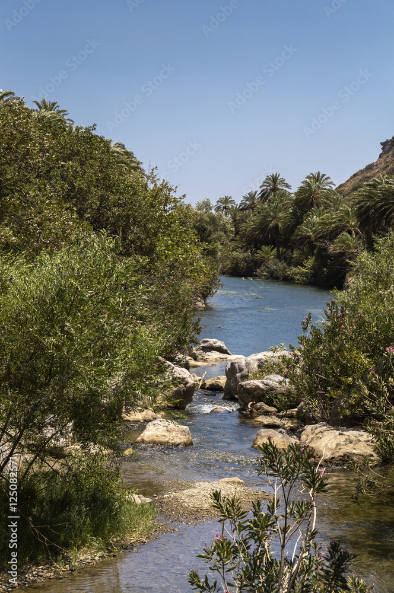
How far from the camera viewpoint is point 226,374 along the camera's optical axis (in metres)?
19.4

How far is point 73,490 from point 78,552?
3.04 feet

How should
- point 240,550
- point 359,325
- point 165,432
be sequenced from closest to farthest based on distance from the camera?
1. point 240,550
2. point 359,325
3. point 165,432

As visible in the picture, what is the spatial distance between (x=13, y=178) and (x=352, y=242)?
4485cm

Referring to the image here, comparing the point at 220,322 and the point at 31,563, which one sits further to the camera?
the point at 220,322

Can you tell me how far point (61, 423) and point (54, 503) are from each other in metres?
1.40

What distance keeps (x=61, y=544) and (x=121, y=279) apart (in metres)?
3.50

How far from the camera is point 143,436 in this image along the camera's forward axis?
40.2 ft

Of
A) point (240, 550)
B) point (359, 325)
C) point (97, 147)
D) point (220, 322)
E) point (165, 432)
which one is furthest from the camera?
point (220, 322)

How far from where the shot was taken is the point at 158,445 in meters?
12.0

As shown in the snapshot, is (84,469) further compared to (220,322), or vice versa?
(220,322)

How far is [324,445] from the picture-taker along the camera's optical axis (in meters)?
11.0

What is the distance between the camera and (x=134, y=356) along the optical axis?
260 inches

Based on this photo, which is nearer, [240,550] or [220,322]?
[240,550]

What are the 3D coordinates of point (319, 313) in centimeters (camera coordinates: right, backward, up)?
(984, -4003, -141)

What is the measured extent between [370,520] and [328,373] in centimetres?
482

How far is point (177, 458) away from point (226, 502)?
7134mm

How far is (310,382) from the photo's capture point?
12938mm

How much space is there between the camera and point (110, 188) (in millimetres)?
20828

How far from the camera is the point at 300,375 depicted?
44.4ft

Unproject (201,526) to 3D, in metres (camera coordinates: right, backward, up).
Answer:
(0.07, -7.61, -3.52)

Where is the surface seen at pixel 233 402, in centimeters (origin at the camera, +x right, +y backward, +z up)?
(131, -1791, -382)

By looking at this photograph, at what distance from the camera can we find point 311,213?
73062mm
